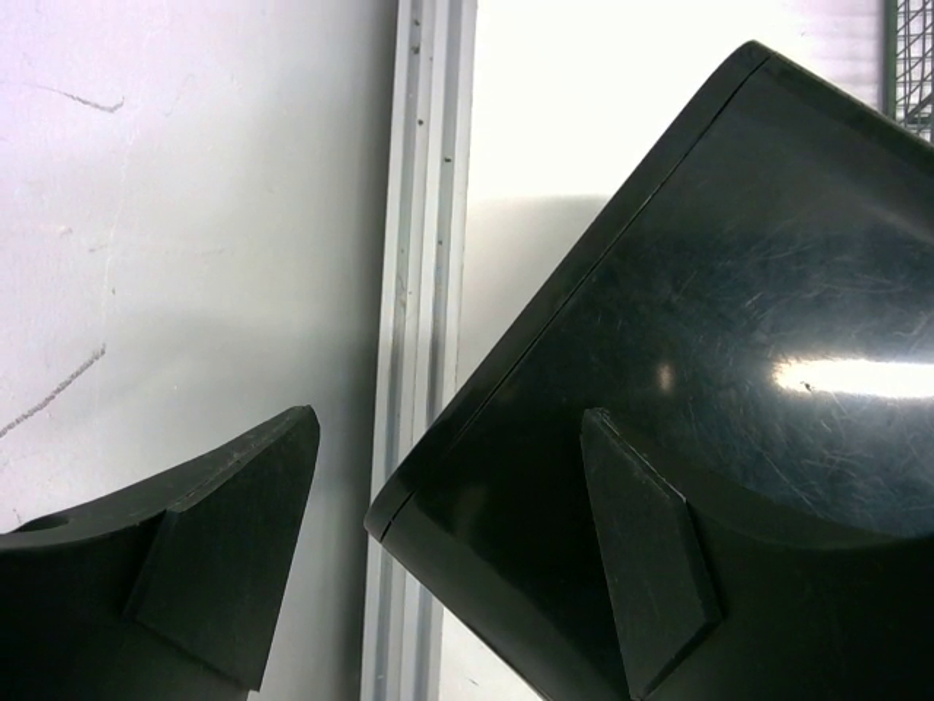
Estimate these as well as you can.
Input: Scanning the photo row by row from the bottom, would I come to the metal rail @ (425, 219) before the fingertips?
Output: No.
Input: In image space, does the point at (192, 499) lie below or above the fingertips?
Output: The point at (192, 499) appears below the fingertips in the photo.
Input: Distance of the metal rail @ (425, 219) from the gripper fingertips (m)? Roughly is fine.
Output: 0.27 m away.
